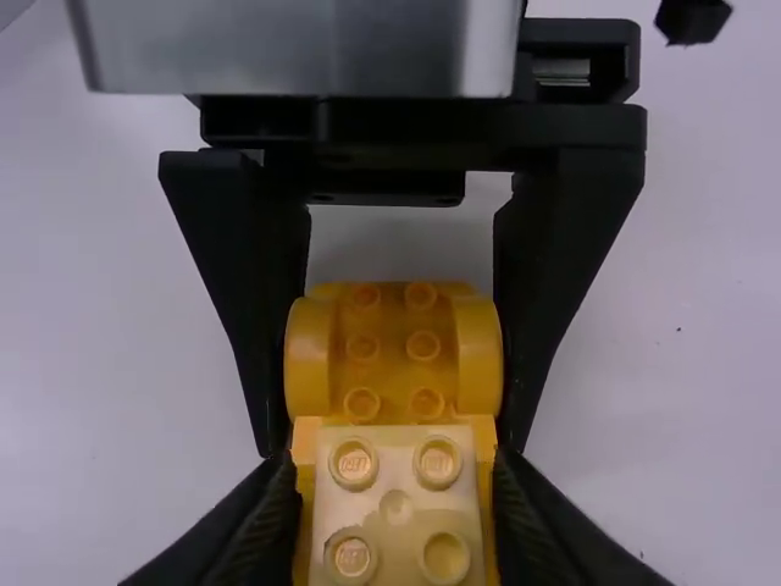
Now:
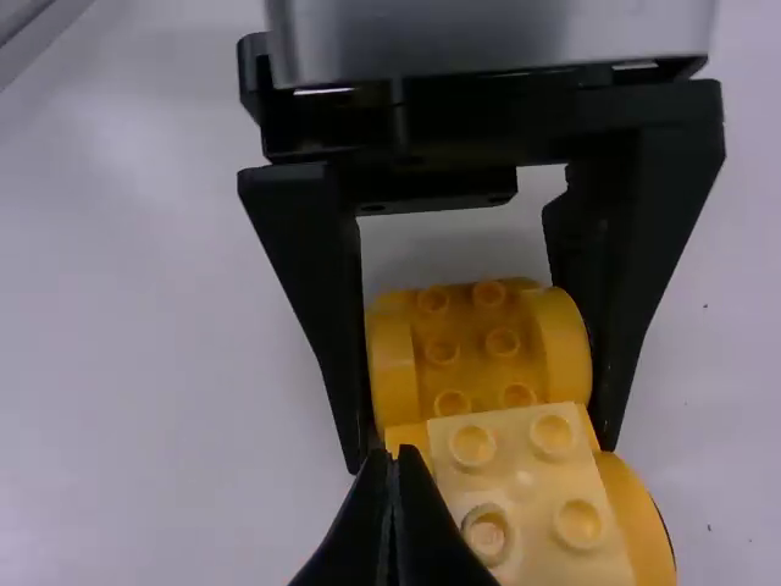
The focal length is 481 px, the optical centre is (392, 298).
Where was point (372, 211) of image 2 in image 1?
[323, 201]
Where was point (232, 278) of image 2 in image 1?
hidden
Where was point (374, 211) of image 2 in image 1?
[324, 201]
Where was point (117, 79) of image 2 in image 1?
hidden
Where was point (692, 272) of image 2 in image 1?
[651, 282]
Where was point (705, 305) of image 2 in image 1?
[658, 317]
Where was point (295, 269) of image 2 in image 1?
moved
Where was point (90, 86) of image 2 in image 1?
hidden
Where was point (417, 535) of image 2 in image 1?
on the gripper
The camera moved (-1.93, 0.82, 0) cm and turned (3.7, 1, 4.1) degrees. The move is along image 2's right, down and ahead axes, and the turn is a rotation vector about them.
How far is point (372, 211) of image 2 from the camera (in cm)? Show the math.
In image 1: (323, 201)
Lens distortion: small
With the camera's turn undone = (323, 201) rotated by (-3.7, -1, -4.1) degrees = (310, 238)
Parallax in x = 310 − 372 = -62 px
Pixels from centre = 310 − 392 = -82 px
Depth = (focal length × move right − pixels from centre × move ahead) / parallax = (481 × (-1.93) − (-82) × 0) / (-62) = (-928.33 − 0) / (-62) = -928.33 / (-62) = 15.0 cm
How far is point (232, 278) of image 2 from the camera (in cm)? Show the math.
In image 1: hidden, so can't triangulate
Estimated depth ≈ 18.4 cm
